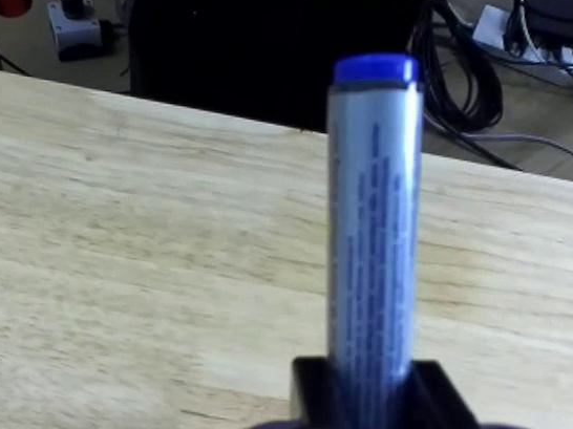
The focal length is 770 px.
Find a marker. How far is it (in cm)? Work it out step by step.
Location: (376, 103)
Edges: (329, 276), (414, 276)
Size in the image = 414 - 329 = 85 px
Actual size ≈ 1.7 cm
Depth = focal length × actual size / size in the image = 770 × 1.7 / 85 = 15.4 cm
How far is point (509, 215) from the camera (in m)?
0.357
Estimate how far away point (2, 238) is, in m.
0.325
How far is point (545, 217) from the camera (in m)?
0.359
